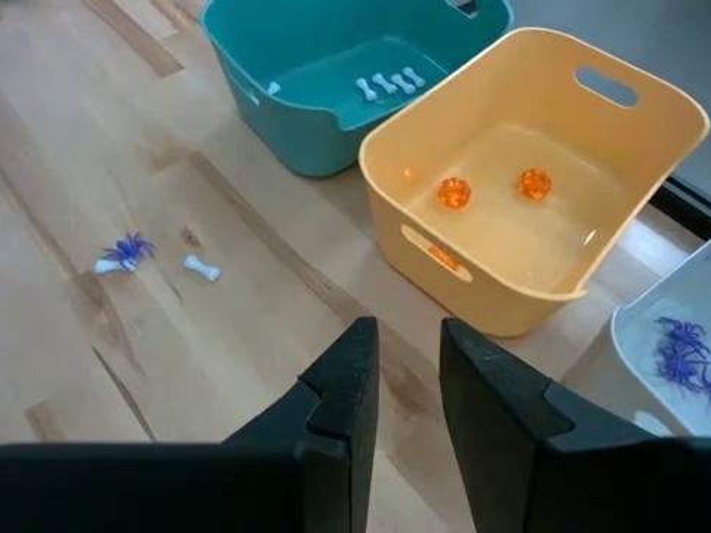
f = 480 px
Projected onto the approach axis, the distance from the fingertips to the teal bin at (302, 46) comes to 13.9in.
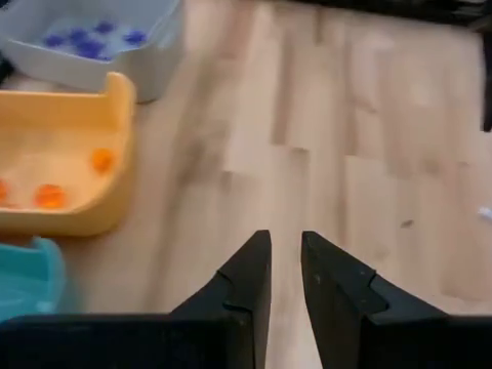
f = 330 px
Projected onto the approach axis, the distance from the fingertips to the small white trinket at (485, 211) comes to 8.8in.
